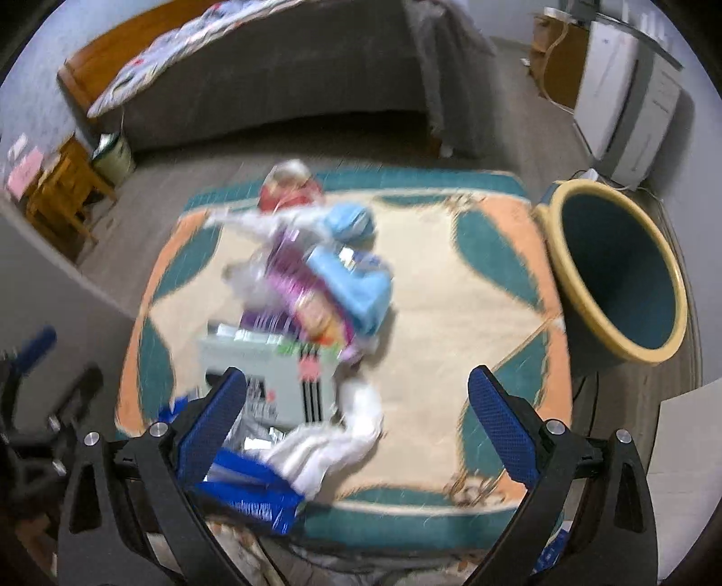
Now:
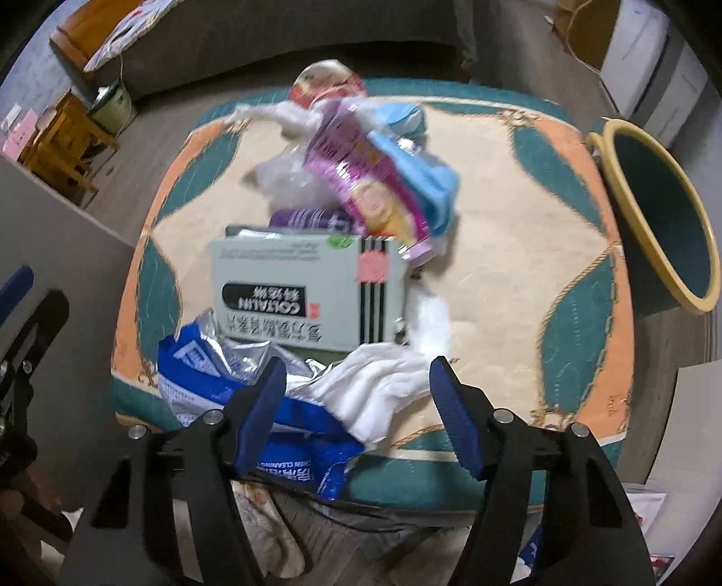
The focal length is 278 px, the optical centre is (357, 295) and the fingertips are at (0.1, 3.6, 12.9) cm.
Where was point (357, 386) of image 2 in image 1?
[296, 454]
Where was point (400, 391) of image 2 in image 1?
[330, 459]
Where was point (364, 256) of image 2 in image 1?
[302, 363]
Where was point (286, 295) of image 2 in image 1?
[251, 382]
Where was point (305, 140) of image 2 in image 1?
[267, 250]
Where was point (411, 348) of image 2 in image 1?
[343, 426]
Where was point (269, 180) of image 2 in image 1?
[238, 286]
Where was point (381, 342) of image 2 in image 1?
[319, 422]
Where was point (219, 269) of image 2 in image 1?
[202, 359]
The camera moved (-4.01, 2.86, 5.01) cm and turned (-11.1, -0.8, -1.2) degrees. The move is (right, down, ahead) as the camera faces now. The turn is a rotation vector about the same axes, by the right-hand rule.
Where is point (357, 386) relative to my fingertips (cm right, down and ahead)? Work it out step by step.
In image 1: (296, 454)
Lens distortion: too large to triangulate
Depth by eye ≈ 13.0 cm
Right of the camera = (x − centre x) × depth / focal length = (357 − 357) × 13.0 / 278 = 0.0 cm
Down from the camera = (y − centre y) × depth / focal length = (386 − 295) × 13.0 / 278 = 4.3 cm
From the fingertips = (right, down, depth) − fingertips = (0.0, 4.3, 13.0) − (0.1, 3.6, 12.9) = (-0.1, 0.7, 0.1) cm
Is that point where the fingertips would close? yes
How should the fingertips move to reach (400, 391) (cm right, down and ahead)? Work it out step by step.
In image 1: (330, 459)
Lens distortion: too large to triangulate
Depth by eye ≈ 14.0 cm
Right of the camera ≈ 2.3 cm
Down from the camera ≈ 5.1 cm
From the fingertips = (right, down, depth) − fingertips = (2.3, 5.1, 14.0) − (0.1, 3.6, 12.9) = (2.2, 1.5, 1.1) cm
Is that point where the fingertips would close? maybe
